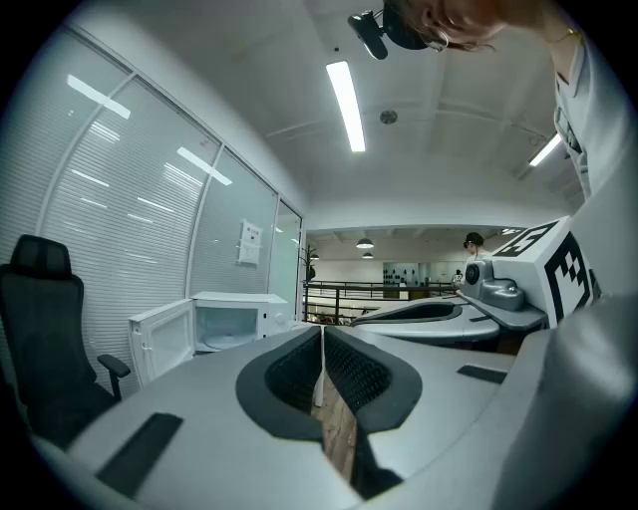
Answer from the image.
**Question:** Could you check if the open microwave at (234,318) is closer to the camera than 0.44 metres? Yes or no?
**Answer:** no

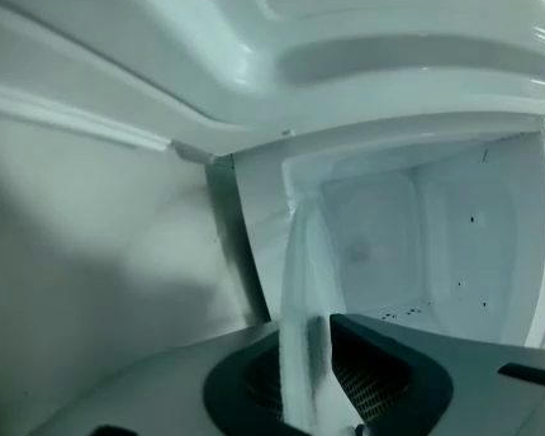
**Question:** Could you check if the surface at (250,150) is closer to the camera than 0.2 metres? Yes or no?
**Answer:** yes

